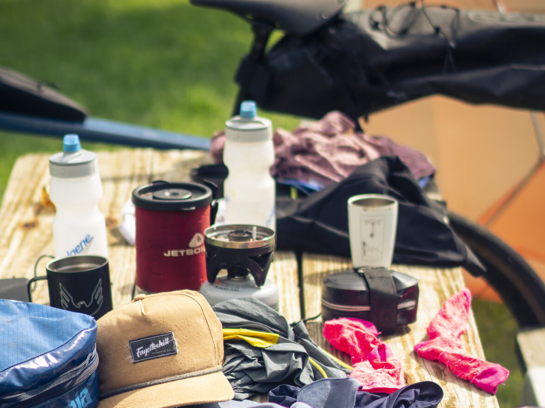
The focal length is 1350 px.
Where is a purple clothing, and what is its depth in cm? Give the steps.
Location: (329, 151)
Edges: (211, 148), (435, 167)
Size in pixels = √((435 - 211)² + (167 - 148)²) = 225 px
True size ≈ 36.8 cm
Distance = focal length × true size / size in pixels = 1350 × 36.8 / 225 = 220.8 cm
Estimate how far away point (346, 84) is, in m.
2.342
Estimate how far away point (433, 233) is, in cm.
199.7
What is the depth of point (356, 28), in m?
2.309
